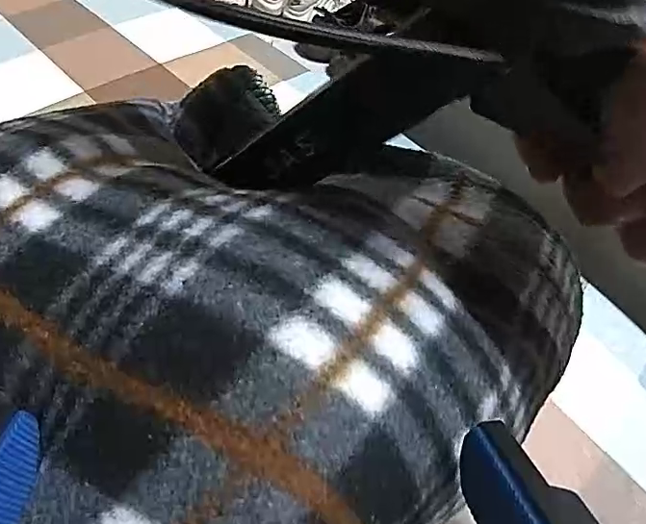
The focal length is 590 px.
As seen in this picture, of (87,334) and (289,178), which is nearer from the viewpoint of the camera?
(87,334)

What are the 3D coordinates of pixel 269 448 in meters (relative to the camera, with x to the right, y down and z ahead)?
(-0.009, 0.033, 0.102)

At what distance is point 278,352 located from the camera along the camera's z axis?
0.363 ft

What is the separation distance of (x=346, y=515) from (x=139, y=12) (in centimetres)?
37.7

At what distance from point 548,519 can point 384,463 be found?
3.9 cm

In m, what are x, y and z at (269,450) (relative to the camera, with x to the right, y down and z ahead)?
(-0.009, 0.033, 0.102)

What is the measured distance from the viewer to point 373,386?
4.48 inches

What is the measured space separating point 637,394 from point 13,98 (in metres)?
0.39

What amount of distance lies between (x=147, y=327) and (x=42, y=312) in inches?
0.96

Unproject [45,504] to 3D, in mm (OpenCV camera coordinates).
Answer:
(-52, 47, 99)

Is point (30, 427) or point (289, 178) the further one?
point (289, 178)

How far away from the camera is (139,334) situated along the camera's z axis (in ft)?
0.36

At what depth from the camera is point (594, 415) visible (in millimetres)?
291

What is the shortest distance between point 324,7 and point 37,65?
1105 mm

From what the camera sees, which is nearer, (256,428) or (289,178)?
(256,428)

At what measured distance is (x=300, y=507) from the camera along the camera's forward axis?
0.330 ft

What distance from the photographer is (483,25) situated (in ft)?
0.39

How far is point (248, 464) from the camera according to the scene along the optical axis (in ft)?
0.33

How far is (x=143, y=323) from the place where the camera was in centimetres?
11.1

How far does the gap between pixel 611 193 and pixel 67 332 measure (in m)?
0.14

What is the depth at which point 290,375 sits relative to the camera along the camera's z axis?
0.11 meters
